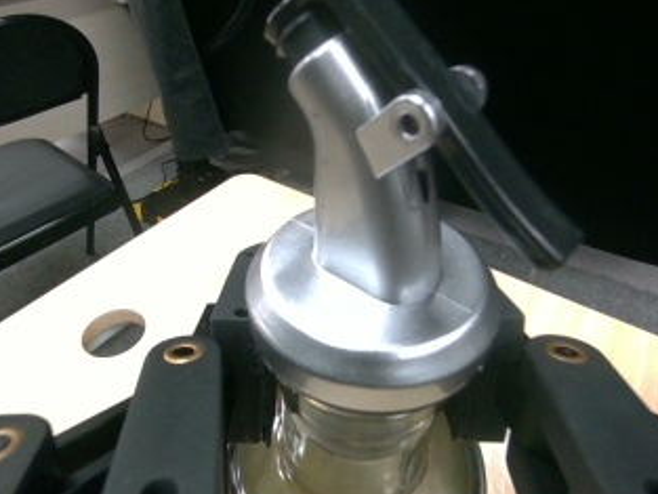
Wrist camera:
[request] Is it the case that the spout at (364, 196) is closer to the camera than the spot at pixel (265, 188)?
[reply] yep
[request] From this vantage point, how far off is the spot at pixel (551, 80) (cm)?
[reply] about 94.3 cm
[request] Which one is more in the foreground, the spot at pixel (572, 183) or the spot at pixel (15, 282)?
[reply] the spot at pixel (572, 183)
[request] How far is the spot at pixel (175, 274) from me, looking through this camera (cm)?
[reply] about 41.3 cm
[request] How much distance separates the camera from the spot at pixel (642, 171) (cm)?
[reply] about 97.5 cm
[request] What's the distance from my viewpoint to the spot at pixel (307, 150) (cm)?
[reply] about 152.8 cm
